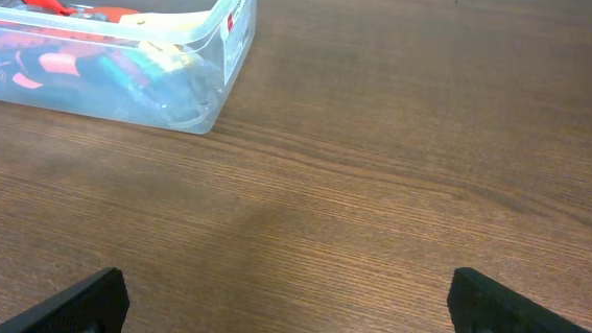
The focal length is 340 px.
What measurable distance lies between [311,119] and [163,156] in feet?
0.421

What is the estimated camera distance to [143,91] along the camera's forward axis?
23.8cm

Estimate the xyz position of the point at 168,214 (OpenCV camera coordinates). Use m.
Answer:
(-0.089, 0.033, 0.233)

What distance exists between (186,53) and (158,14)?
18.6cm

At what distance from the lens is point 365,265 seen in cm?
22.2

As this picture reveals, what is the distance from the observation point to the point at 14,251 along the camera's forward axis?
208 mm

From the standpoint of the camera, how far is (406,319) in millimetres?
204

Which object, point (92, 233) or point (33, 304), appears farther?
point (92, 233)

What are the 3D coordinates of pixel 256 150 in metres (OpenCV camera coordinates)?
(-0.032, -0.013, 0.273)

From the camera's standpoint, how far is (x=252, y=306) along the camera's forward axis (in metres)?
0.201

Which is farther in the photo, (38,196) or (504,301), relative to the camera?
(38,196)

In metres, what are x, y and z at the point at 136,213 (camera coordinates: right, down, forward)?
(-0.111, 0.033, 0.232)

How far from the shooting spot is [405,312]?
207 millimetres

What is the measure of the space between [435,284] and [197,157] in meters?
0.191

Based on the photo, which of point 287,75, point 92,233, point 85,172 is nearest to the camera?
point 92,233

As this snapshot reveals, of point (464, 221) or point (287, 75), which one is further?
point (287, 75)

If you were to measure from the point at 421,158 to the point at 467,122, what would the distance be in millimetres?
70

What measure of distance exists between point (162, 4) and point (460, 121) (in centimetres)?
33.3

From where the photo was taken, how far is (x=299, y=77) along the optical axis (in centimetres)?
33.5

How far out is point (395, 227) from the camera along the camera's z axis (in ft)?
0.792

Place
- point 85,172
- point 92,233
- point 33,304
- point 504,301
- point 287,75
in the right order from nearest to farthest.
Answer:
1. point 504,301
2. point 33,304
3. point 92,233
4. point 85,172
5. point 287,75

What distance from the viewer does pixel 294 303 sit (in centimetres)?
20.4

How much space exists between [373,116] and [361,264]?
0.142 meters
